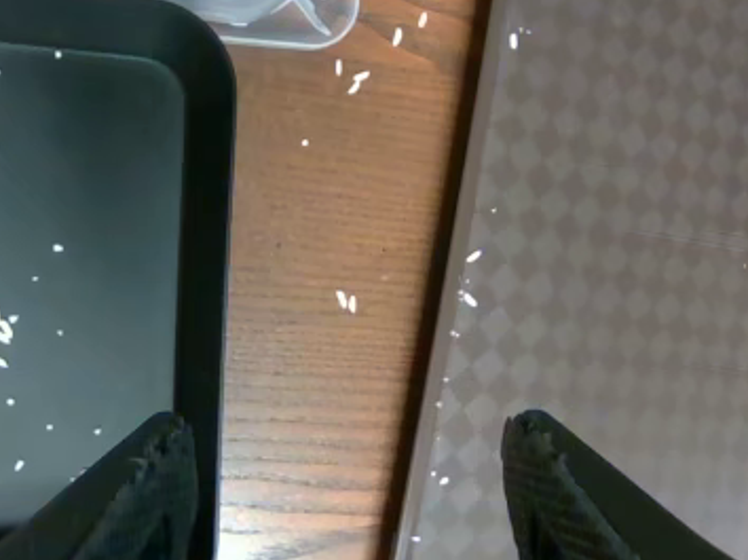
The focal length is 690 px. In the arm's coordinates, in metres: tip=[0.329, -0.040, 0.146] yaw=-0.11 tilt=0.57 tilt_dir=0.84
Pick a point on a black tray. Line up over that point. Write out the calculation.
Black tray: pixel (106, 119)
Going straight down, the gripper lands at: (187, 303)
Offset right in the picture ≈ -0.027 m
Offset up in the picture ≈ 0.060 m
Picture right, in the arm's axes = (cos(yaw), sin(yaw)) = (cos(-0.11), sin(-0.11)) = (0.994, -0.110)
Picture up, in the arm's axes = (-sin(yaw), cos(yaw)) = (0.110, 0.994)
Move = offset right × picture right + offset up × picture up = -0.027 × (0.994, -0.110) + 0.060 × (0.110, 0.994) = (-0.020, 0.063) m
Target = tip + move = (0.329, -0.040) + (-0.020, 0.063) = (0.309, 0.023) m
Distance to move = √((-0.020)² + 0.063²) = 0.066 m
Lined up to begin with (within 0.02 m)? 0.066 ≥ 0.02, so no
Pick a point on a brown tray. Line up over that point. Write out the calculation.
Brown tray: pixel (740, 56)
Going straight down, the gripper lands at: (187, 303)
Offset right in the picture ≈ 0.254 m
Offset up in the picture ≈ 0.106 m
Picture right, in the arm's axes = (cos(yaw), sin(yaw)) = (cos(-0.11), sin(-0.11)) = (0.994, -0.110)
Picture up, in the arm's axes = (-sin(yaw), cos(yaw)) = (0.110, 0.994)
Move = offset right × picture right + offset up × picture up = 0.254 × (0.994, -0.110) + 0.106 × (0.110, 0.994) = (0.264, 0.077) m
Target = tip + move = (0.329, -0.040) + (0.264, 0.077) = (0.593, 0.037) m
Distance to move = √(0.264² + 0.077²) = 0.275 m
Lined up to begin with (within 0.02 m)? 0.275 ≥ 0.02, so no
